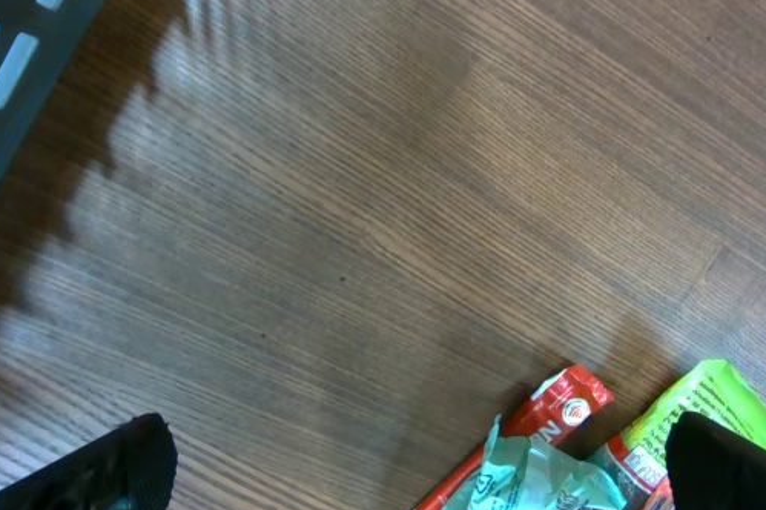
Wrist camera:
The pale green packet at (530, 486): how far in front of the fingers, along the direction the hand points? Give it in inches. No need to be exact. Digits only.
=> 3
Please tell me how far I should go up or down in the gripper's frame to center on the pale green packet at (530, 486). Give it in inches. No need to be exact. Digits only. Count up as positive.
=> -4
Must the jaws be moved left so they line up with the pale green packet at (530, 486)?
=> no
